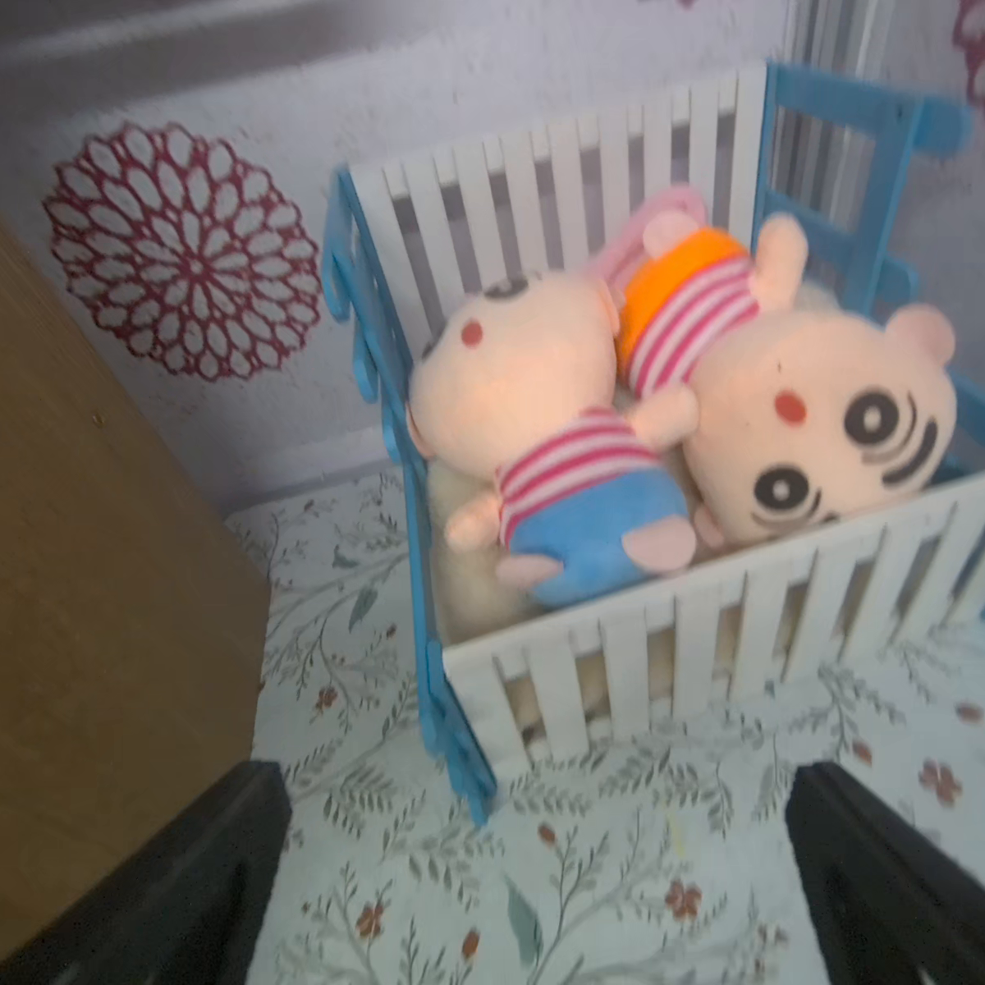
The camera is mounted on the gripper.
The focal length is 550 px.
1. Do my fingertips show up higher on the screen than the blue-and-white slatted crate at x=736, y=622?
No
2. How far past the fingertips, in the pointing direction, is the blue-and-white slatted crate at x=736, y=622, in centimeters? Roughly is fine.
14 cm
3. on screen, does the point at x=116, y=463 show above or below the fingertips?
Above
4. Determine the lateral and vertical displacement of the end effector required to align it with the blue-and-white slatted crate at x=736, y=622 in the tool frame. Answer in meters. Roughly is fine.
Right 0.09 m and down 0.08 m
